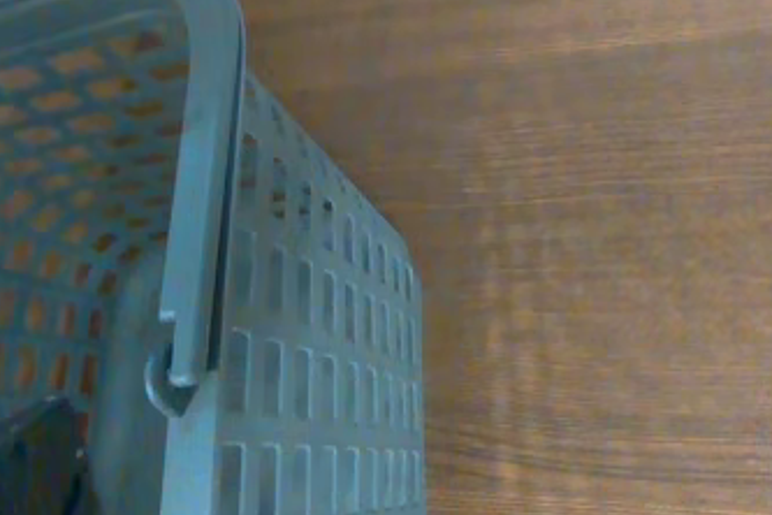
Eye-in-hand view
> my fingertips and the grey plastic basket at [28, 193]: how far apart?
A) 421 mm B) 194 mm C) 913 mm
A)
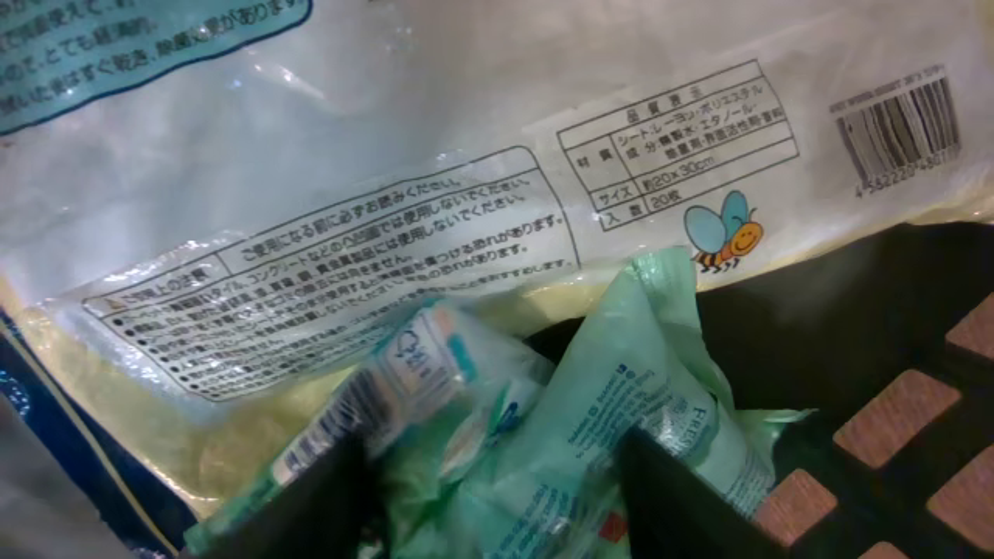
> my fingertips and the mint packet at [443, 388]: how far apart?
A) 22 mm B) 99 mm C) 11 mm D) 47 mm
A)
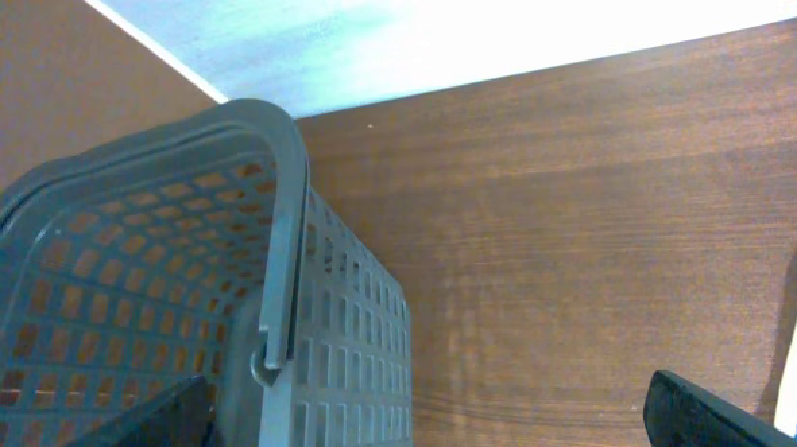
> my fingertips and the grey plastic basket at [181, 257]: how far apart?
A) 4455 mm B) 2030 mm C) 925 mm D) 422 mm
D)
